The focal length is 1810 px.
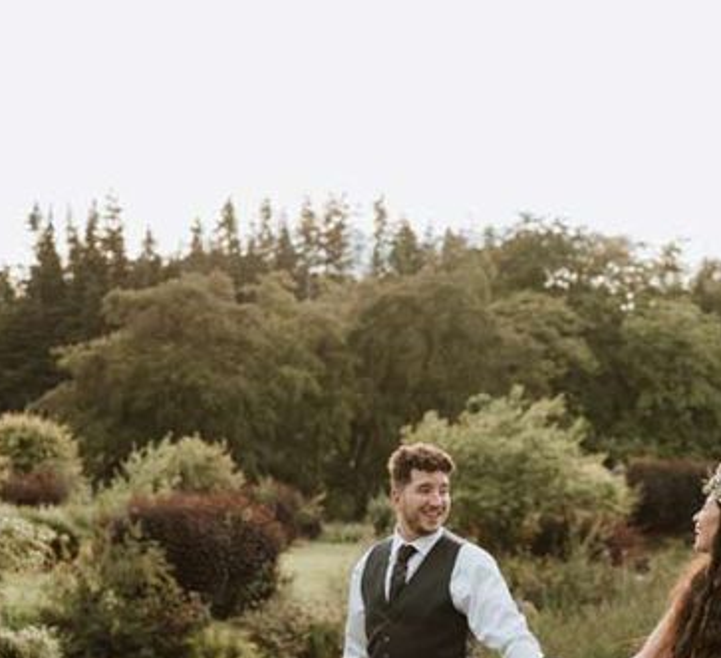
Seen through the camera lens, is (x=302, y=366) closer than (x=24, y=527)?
No

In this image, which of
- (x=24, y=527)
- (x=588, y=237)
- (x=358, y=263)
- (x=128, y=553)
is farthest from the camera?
(x=358, y=263)

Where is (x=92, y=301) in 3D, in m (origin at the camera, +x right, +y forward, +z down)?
(-9.20, 62.07, -0.95)

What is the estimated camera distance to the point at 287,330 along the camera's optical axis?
162ft

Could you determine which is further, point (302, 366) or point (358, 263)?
point (358, 263)

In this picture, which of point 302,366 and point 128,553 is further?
point 302,366

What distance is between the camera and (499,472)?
26720mm

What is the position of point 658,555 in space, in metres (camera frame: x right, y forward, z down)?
(4.31, 26.01, 3.27)

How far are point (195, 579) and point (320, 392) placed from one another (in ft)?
82.9

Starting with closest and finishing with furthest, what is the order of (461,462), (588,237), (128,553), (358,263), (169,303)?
(128,553)
(461,462)
(169,303)
(588,237)
(358,263)

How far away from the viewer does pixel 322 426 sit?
1890 inches

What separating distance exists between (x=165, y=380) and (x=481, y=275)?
9.27 metres

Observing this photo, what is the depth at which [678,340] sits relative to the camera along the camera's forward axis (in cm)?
4959

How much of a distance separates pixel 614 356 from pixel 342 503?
9279 mm

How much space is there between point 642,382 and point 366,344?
25.1 feet

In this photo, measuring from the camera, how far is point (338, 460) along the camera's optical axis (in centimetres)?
4949

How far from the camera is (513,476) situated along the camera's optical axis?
2673cm

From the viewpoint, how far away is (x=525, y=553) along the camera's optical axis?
25932 millimetres

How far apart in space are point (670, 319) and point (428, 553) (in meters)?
44.6

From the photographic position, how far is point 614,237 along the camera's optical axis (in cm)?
5710

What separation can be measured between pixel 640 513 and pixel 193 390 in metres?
16.9

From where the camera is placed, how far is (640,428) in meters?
48.8

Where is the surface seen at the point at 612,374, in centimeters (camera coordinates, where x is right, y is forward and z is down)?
(705, 5057, 128)
